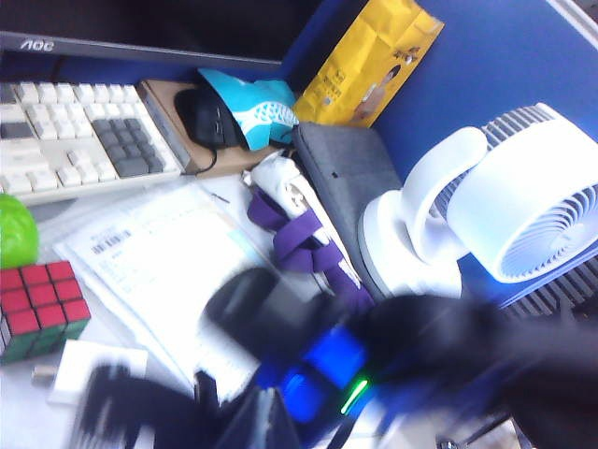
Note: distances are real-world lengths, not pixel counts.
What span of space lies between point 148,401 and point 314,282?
37.1cm

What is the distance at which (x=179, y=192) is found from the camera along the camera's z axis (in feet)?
1.840

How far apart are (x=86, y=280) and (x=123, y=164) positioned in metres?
0.143

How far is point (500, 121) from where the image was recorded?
1.758 feet

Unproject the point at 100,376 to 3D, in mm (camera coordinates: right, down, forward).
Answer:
(-120, 87, 247)

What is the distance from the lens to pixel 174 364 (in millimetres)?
421

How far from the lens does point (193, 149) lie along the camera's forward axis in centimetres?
60.2

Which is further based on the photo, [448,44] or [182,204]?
[448,44]

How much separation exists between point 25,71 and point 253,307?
0.424 meters

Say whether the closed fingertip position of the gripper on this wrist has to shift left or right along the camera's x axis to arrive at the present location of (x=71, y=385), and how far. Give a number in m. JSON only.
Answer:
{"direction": "left", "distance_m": 0.181}

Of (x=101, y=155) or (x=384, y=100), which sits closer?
(x=101, y=155)

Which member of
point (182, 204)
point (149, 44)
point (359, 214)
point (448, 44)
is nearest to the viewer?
point (149, 44)

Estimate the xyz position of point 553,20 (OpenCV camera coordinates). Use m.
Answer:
(0.388, -0.324, 0.668)

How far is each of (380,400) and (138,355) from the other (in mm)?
242

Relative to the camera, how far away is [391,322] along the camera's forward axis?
10.10 inches

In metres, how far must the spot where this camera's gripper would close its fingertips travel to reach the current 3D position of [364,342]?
0.159

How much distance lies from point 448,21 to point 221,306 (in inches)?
28.77

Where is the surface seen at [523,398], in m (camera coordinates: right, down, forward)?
(0.109, 0.087, 0.215)

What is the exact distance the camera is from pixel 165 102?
0.620 m

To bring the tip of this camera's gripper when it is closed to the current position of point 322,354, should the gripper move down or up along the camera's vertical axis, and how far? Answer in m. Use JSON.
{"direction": "down", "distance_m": 0.032}

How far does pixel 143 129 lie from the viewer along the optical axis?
20.90 inches

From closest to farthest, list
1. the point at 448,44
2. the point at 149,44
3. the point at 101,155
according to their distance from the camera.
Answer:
the point at 149,44
the point at 101,155
the point at 448,44

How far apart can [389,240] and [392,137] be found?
1.096 feet

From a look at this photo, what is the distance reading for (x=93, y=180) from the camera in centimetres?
45.7

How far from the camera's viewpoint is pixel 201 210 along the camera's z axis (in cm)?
56.2

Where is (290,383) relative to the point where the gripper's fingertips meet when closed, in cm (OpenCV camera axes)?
(0.0, 4.7, 13.5)

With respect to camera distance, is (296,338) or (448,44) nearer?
(296,338)
